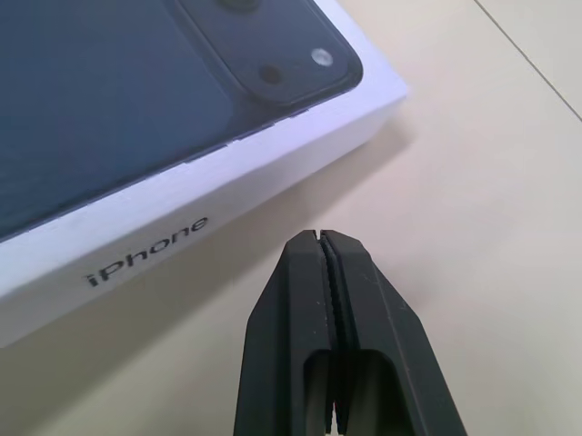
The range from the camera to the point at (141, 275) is 3.9 inches.
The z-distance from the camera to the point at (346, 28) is 5.0 inches.
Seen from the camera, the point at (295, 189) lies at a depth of 4.9 inches.
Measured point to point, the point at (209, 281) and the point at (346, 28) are 3.9 inches apart.
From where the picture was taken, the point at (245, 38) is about 4.4 inches away.
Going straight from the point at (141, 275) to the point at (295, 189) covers 2.2 inches.
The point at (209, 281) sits 4.1 inches from the camera.
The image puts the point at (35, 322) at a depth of 3.4 inches.
